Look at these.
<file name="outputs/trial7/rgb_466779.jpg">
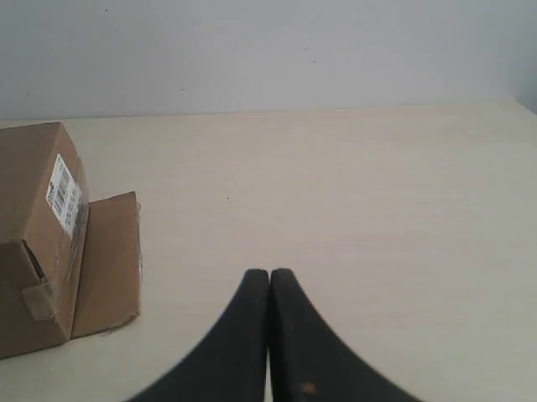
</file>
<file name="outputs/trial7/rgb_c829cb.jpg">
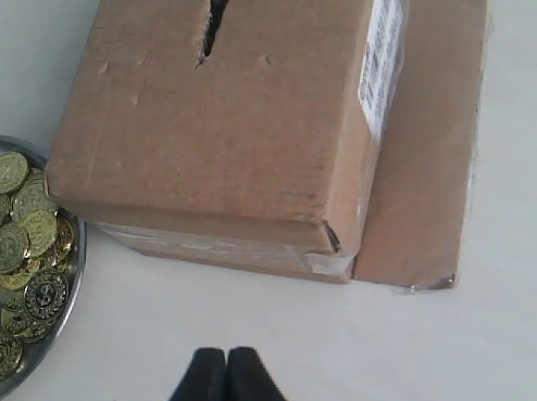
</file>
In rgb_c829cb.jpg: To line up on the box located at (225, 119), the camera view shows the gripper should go up.
